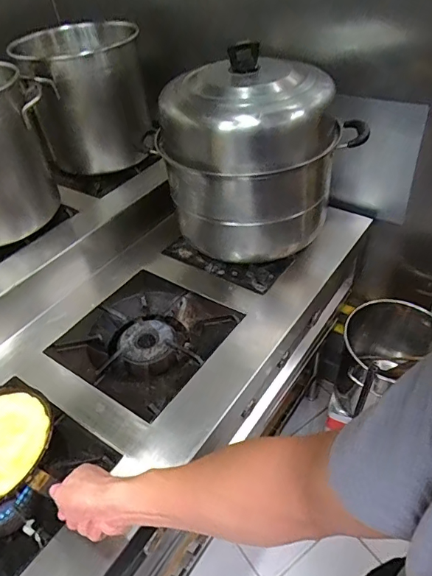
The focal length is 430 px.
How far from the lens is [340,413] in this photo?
49.56 inches

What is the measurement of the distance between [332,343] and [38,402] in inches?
40.38

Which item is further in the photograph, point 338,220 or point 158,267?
point 338,220

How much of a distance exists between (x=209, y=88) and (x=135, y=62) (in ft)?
1.140

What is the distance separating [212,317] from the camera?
91.6 cm

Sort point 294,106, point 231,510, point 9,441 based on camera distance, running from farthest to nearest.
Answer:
point 294,106 → point 9,441 → point 231,510

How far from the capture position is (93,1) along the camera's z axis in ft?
4.296

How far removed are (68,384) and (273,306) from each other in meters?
0.545

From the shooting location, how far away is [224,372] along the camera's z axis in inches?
43.25

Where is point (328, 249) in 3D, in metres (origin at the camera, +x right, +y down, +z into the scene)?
(0.302, -0.104, 1.167)

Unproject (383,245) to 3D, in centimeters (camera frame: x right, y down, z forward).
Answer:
(48.2, -12.2, 124.7)

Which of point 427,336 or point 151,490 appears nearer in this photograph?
point 151,490

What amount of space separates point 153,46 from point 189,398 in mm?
981

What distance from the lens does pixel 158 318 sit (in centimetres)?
97.3

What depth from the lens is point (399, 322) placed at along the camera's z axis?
1.219 meters

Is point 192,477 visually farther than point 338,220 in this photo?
No

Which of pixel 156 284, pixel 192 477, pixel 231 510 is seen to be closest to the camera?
pixel 231 510

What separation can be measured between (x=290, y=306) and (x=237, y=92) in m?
0.571

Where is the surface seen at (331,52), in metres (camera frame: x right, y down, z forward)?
(0.275, -0.562, 1.035)

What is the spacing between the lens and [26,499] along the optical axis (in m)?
0.611

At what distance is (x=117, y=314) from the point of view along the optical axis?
0.946 metres

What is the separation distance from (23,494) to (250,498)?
382mm

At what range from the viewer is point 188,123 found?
81.1 centimetres
